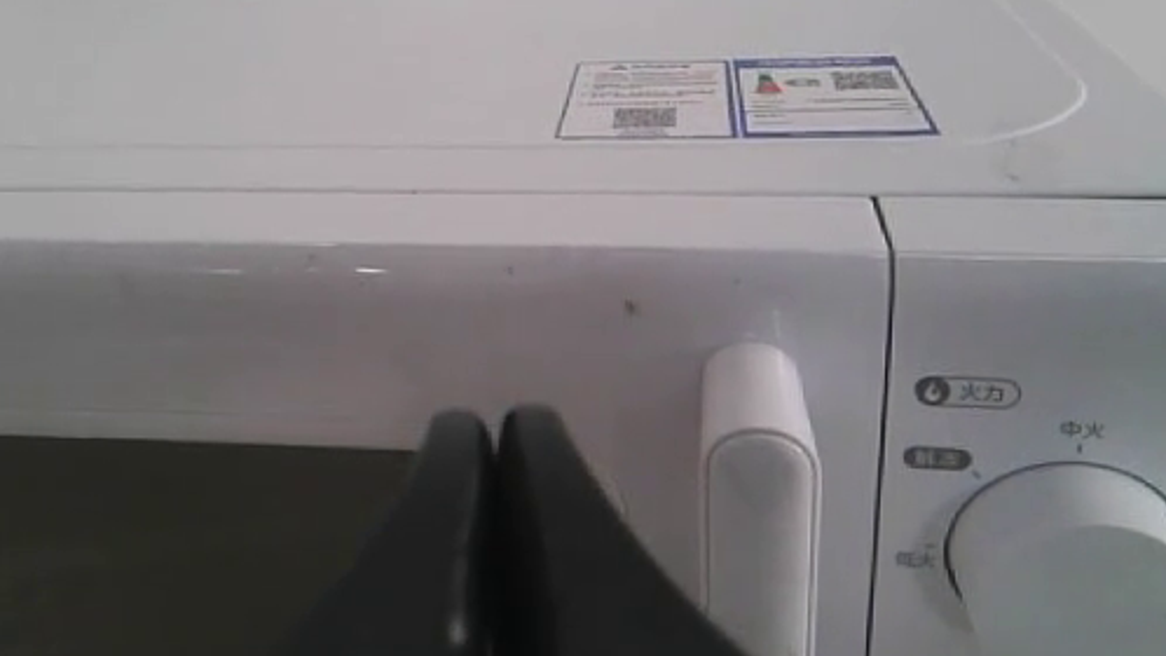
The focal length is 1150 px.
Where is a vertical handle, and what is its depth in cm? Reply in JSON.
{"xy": [757, 479], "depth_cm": 20.6}
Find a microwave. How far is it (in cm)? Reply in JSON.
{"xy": [867, 277], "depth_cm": 22.9}
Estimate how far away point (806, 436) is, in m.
0.211
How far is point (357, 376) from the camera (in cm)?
24.7
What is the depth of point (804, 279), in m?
0.231
